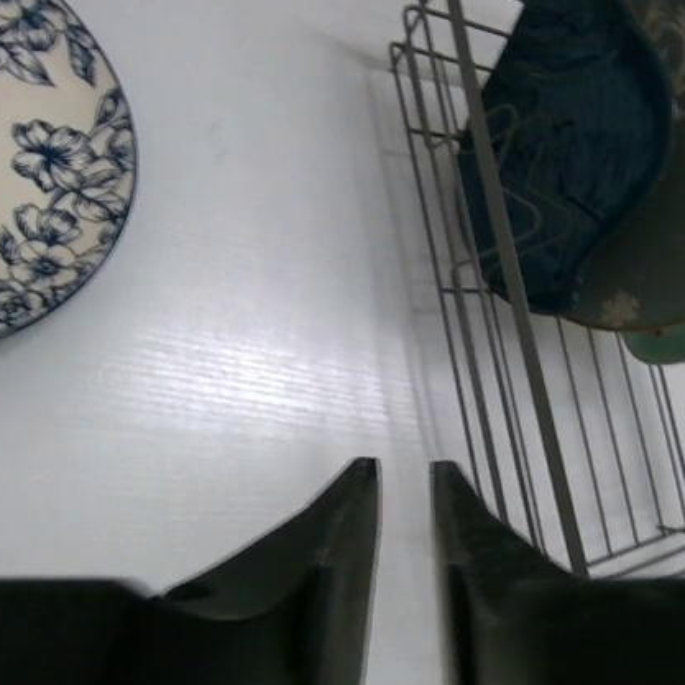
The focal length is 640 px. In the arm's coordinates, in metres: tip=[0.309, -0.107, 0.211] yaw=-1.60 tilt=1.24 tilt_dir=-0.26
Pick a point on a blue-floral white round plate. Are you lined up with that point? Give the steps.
Blue-floral white round plate: at (15, 128)
Going straight down, the gripper lands at: (189, 529)
Gap right in the picture: about -0.100 m
Gap up in the picture: about 0.178 m
Picture right, in the arm's axes = (cos(yaw), sin(yaw)) = (cos(-1.60), sin(-1.60)) = (-0.029, -1.000)
Picture up, in the arm's axes = (-sin(yaw), cos(yaw)) = (1.000, -0.029)
Move = gap right * picture right + gap up * picture up = -0.100 * (-0.029, -1.000) + 0.178 * (1.000, -0.029) = (0.181, 0.095) m
New position = tip + move = (0.309, -0.107) + (0.181, 0.095) = (0.490, -0.012) m
Distance to move = sqrt(0.181^2 + 0.095^2) = 0.204 m
Lined up (within 0.02 m)? 0.204 >= 0.02, so no
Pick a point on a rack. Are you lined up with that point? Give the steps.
Rack: at (675, 472)
Going straight down, the gripper lands at: (189, 529)
Gap right in the picture: about 0.382 m
Gap up in the picture: about 0.063 m
Picture right, in the arm's axes = (cos(yaw), sin(yaw)) = (cos(-1.60), sin(-1.60)) = (-0.029, -1.000)
Picture up, in the arm's axes = (-sin(yaw), cos(yaw)) = (1.000, -0.029)
Move = gap right * picture right + gap up * picture up = 0.382 * (-0.029, -1.000) + 0.063 * (1.000, -0.029) = (0.052, -0.384) m
New position = tip + move = (0.309, -0.107) + (0.052, -0.384) = (0.361, -0.491) m
Distance to move = sqrt(0.052^2 + (-0.384)^2) = 0.388 m
Lined up (within 0.02 m)? 0.388 >= 0.02, so no
